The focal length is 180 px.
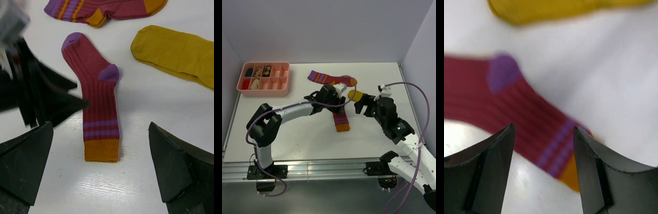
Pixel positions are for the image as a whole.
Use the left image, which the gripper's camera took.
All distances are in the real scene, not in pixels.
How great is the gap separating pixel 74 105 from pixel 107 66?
162mm

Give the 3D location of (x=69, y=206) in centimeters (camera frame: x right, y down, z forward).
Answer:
(-7.8, 20.9, 36.3)

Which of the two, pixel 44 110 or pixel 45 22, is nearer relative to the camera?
pixel 44 110

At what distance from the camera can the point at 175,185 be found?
9.0cm

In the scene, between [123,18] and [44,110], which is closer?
[44,110]

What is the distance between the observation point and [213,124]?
0.984 feet

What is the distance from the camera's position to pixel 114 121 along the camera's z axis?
0.362 metres

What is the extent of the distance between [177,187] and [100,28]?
16.49 inches

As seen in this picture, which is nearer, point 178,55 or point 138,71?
point 178,55

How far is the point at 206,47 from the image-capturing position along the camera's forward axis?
1.044 ft

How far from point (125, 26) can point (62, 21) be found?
0.192 meters

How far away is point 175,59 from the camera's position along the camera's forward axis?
1.110 ft

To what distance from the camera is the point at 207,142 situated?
0.975 feet

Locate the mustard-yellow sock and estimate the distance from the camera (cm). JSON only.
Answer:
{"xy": [187, 58], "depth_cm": 32.8}

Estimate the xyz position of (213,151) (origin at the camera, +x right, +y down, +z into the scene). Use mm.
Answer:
(177, 75, 291)

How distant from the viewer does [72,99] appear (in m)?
0.257

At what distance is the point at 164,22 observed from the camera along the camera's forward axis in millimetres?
374

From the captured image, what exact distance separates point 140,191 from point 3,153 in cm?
29.3
